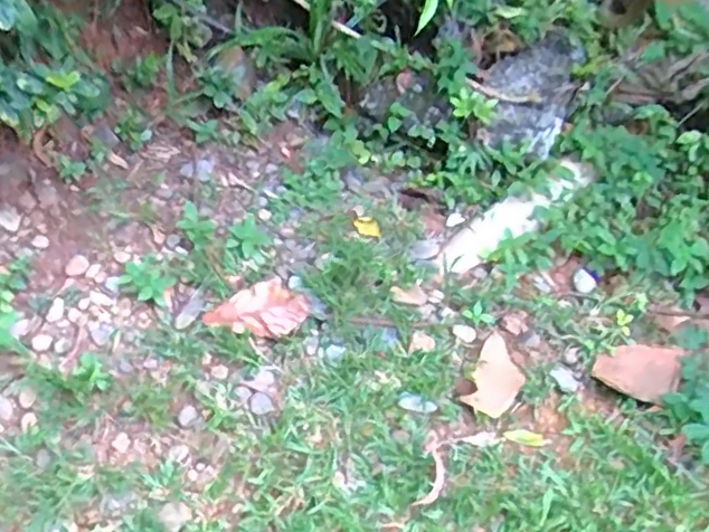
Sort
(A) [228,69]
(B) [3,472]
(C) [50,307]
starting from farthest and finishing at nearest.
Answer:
(A) [228,69] → (C) [50,307] → (B) [3,472]

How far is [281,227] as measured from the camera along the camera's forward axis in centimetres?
115.4

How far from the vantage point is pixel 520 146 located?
1.220m

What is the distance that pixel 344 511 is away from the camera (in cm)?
89.2

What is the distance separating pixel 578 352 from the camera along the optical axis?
1071 mm

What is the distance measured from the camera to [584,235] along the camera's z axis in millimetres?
1170

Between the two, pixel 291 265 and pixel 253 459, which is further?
pixel 291 265

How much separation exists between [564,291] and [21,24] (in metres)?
0.875

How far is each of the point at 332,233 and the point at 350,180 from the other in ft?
0.545

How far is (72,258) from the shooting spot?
1.090 meters

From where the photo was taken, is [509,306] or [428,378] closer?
[428,378]

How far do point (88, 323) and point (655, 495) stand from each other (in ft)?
2.783

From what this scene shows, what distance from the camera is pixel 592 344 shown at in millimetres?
1081

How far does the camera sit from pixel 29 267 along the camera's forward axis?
1.071 meters

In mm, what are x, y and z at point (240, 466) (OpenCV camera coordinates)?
(-154, 273, 928)

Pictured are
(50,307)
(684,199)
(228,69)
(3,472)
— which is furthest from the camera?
(228,69)

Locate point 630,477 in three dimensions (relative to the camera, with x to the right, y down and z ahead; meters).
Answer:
(0.379, 0.291, 0.939)

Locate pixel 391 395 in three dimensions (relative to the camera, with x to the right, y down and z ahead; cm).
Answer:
(5.4, 18.6, 98.3)

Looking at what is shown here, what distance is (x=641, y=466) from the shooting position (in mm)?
949

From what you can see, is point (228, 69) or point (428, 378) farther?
point (228, 69)

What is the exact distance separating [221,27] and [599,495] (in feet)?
3.620

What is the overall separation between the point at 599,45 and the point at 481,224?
1.494 ft

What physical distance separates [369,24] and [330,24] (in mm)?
82
